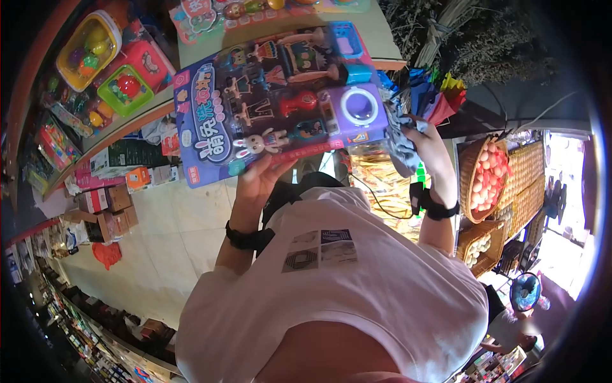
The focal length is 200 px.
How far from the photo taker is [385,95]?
0.339m

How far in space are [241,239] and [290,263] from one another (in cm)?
14.1

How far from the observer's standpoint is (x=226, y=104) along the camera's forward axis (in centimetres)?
33.3

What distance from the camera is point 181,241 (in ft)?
4.952

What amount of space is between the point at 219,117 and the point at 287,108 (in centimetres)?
12.6

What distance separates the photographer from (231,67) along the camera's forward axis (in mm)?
320

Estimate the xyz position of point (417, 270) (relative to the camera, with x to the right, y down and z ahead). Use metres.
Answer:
(0.142, 0.103, 0.188)

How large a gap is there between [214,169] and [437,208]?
430mm

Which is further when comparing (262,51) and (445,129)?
(445,129)

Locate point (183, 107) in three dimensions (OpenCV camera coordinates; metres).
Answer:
(-0.240, -0.161, 0.338)

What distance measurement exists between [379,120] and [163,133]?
3.208ft

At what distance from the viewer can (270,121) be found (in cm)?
34.0

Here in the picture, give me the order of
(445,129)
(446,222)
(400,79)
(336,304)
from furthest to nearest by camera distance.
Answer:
1. (445,129)
2. (400,79)
3. (446,222)
4. (336,304)

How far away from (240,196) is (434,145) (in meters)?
0.348

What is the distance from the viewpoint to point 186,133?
344mm

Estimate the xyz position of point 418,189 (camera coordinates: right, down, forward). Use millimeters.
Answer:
(241, 10, 340)

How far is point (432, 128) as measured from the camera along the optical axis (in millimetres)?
268

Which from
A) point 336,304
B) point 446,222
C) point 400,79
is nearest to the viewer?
point 336,304

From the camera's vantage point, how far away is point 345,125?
32.5 cm

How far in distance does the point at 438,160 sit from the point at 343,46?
0.290 metres

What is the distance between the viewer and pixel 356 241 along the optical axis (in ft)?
0.863

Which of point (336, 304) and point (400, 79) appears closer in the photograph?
point (336, 304)
